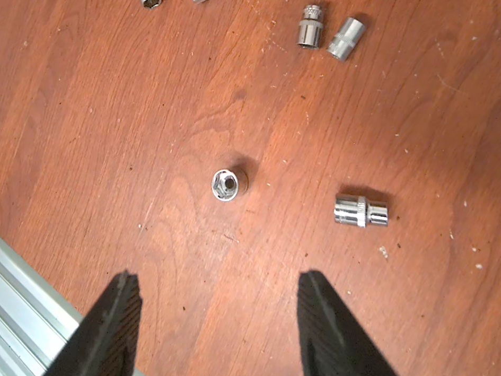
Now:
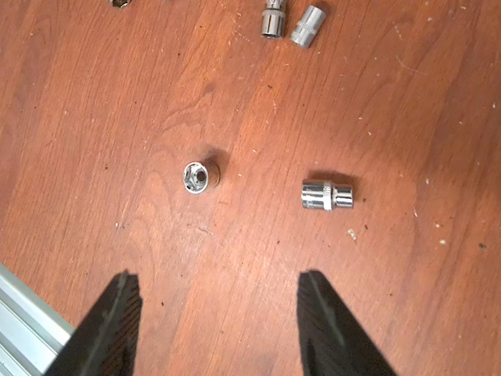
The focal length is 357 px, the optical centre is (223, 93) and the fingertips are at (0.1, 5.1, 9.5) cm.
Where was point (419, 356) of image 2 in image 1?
out of view
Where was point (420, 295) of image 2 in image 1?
[453, 319]
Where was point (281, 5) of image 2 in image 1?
[319, 15]
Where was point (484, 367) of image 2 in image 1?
out of view
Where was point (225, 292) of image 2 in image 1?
[249, 301]
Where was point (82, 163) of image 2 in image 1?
[106, 162]
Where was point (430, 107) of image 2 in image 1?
[471, 129]
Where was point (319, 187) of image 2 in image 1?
[354, 203]
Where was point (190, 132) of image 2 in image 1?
[218, 138]
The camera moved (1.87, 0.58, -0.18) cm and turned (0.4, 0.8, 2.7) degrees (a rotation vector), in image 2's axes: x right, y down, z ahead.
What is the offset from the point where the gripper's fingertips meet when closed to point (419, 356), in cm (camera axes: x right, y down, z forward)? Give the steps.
Same point in image 1: out of view, so can't triangulate
Depth ≈ 19.2 cm
Right of the camera ≈ 10.6 cm
Down from the camera ≈ 13.2 cm
Offset = (right, down, depth) − fingertips = (10.6, 13.2, 19.2) − (0.1, 5.1, 9.5) = (10.5, 8.1, 9.7) cm
Between the fingers? no
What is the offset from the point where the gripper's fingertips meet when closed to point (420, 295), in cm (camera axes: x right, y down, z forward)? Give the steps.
Same point in image 1: (453, 319)
Lens distortion: small
Corrected for the turn = (453, 319) rotated by (-0.4, -0.8, -2.7) degrees = (457, 309)
Parallax in x = 457 − 420 = 37 px
Pixels from centre = 457 − 223 = 234 px
Depth = (focal length × move right − pixels from centre × move ahead) / parallax = (357 × 1.87 − 234 × (-0.18)) / 37 = (667.59 − (-42.12)) / 37 = 709.71 / 37 = 19.2 cm
Right of the camera ≈ 10.6 cm
Down from the camera ≈ 10.2 cm
Offset = (right, down, depth) − fingertips = (10.6, 10.2, 19.2) − (0.1, 5.1, 9.5) = (10.5, 5.1, 9.7) cm
Between the fingers? no
